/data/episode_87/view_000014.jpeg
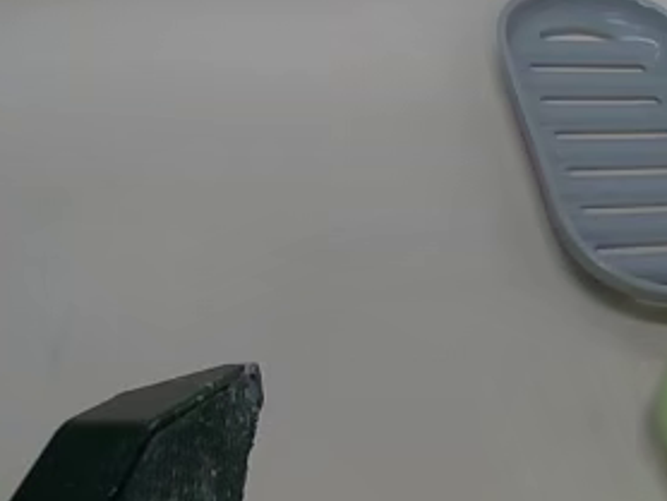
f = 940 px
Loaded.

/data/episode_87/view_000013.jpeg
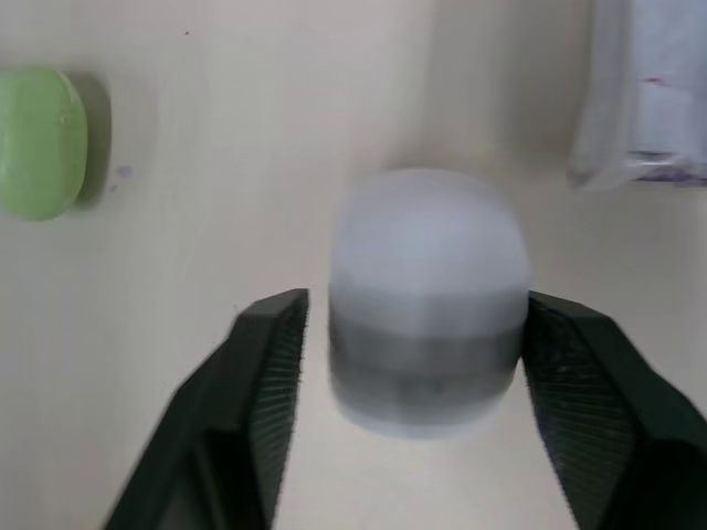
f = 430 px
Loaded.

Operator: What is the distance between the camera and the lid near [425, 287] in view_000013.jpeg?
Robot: roughly 0.079 metres
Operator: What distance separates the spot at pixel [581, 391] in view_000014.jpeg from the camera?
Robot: roughly 0.173 metres
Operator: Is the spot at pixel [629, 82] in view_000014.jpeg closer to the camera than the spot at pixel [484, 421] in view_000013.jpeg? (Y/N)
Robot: N
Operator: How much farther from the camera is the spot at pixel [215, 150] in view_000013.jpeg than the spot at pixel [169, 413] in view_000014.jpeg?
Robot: 0.061 metres
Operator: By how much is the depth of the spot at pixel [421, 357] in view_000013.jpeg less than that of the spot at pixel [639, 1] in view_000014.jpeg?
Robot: 0.153 metres
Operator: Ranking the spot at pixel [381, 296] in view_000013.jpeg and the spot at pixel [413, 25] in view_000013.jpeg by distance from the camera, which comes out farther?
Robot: the spot at pixel [413, 25] in view_000013.jpeg
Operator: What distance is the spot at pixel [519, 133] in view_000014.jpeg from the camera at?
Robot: roughly 0.212 metres
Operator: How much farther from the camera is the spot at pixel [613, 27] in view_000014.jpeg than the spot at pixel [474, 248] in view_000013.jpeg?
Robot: 0.148 metres
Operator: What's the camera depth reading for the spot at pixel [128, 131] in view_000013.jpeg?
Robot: roughly 0.152 metres
